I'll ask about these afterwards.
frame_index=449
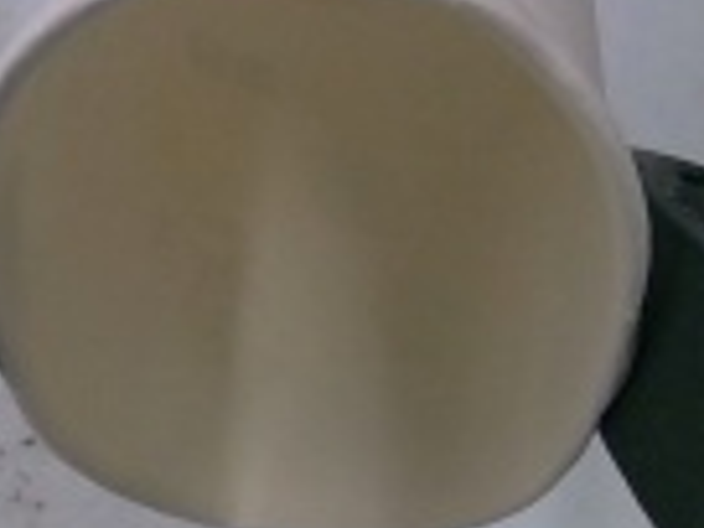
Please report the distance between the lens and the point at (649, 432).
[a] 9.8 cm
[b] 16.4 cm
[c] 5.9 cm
[a] 9.8 cm
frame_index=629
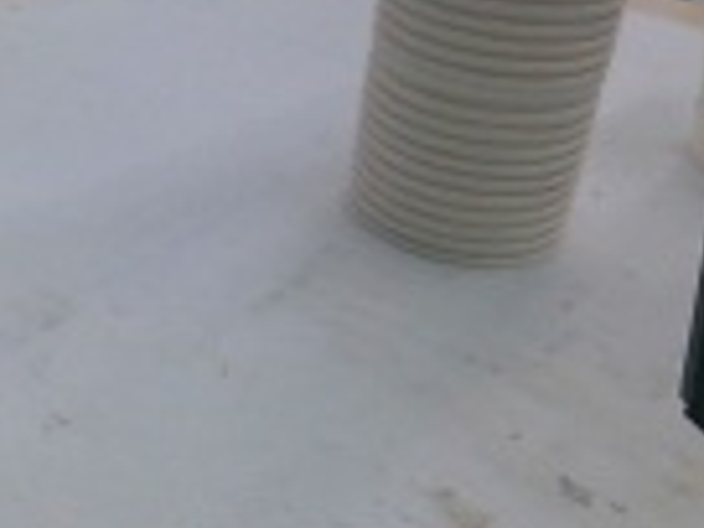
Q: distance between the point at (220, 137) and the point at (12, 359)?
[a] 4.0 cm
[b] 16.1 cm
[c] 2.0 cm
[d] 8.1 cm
[b] 16.1 cm
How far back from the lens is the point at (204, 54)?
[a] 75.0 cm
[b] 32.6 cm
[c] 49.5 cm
[c] 49.5 cm
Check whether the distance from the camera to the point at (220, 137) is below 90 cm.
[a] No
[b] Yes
[b] Yes
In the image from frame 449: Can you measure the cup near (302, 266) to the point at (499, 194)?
1.6 cm
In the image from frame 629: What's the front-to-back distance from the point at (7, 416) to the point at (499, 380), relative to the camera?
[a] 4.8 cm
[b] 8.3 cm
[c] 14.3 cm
[a] 4.8 cm
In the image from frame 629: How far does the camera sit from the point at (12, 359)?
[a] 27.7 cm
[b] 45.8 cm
[a] 27.7 cm
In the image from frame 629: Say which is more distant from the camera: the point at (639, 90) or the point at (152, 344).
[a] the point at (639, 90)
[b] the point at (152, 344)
[a] the point at (639, 90)
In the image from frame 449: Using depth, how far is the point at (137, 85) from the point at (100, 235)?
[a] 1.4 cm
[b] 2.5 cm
[a] 1.4 cm
